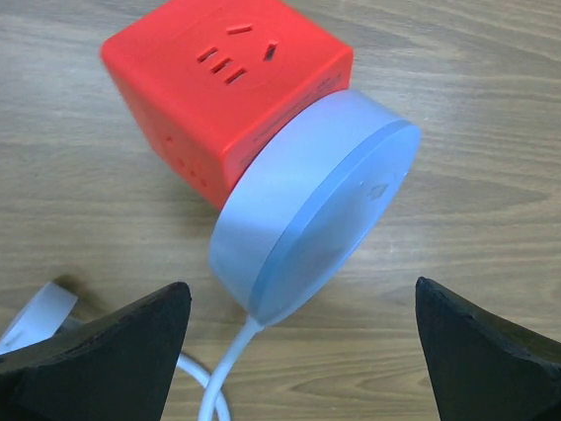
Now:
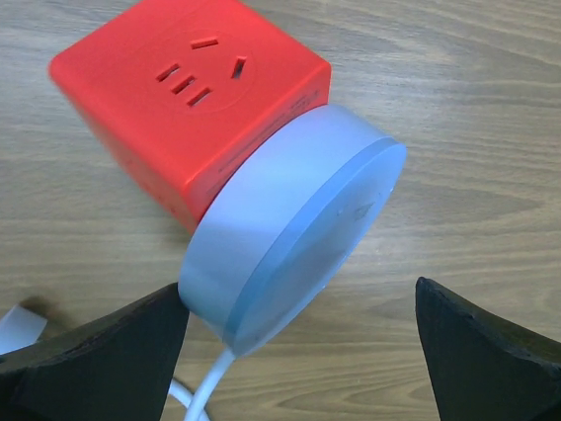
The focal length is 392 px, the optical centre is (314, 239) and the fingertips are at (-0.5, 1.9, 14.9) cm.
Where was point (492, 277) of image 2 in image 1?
[500, 267]
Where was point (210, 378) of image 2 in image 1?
[227, 360]
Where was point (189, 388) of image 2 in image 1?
[206, 369]
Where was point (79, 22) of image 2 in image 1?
[118, 16]
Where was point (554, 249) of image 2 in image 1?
out of view
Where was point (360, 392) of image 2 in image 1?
[371, 379]
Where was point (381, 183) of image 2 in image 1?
[396, 162]
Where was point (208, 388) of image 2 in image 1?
[225, 370]
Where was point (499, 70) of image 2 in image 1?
[507, 66]
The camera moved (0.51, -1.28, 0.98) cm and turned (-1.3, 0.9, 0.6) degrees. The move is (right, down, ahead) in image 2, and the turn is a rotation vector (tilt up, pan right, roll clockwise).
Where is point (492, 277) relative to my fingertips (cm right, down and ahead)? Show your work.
In image 1: (500, 267)
Lens distortion: small
Corrected for the turn = (500, 267) rotated by (1.3, -0.9, -0.6) degrees = (493, 256)
Disparity in y = 256 − 277 = -21 px
Pixels from centre = 256 − 239 = 17 px
Depth = (focal length × move down − pixels from centre × move ahead) / disparity = (392 × (-1.28) − 17 × 0.98) / (-21) = (-501.76 − 16.66) / (-21) = -518.42 / (-21) = 24.7 cm
Right of the camera = (x − centre x) × depth / focal length = (492 − 314) × 24.7 / 392 = 11.2 cm
Down from the camera = (y − centre y) × depth / focal length = (277 − 239) × 24.7 / 392 = 2.4 cm
Offset = (right, down, depth) − fingertips = (11.2, 2.4, 24.7) − (-0.5, 1.9, 14.9) = (11.7, 0.5, 9.8) cm
Would closing now pinch that exact spot? no
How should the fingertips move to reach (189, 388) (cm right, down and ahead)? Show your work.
In image 1: (206, 369)
Lens distortion: small
Corrected for the turn = (206, 369) rotated by (1.3, -0.9, -0.6) degrees = (201, 361)
Disparity in y = 361 − 388 = -27 px
Pixels from centre = 361 − 239 = 122 px
Depth = (focal length × move down − pixels from centre × move ahead) / disparity = (392 × (-1.28) − 122 × 0.98) / (-27) = (-501.76 − 119.56) / (-27) = -621.32 / (-27) = 23.0 cm
Right of the camera ≈ -7.5 cm
Down from the camera ≈ 8.9 cm
Offset = (right, down, depth) − fingertips = (-7.5, 8.9, 23.0) − (-0.5, 1.9, 14.9) = (-7.0, 7.0, 8.1) cm
Would closing now pinch that exact spot? no
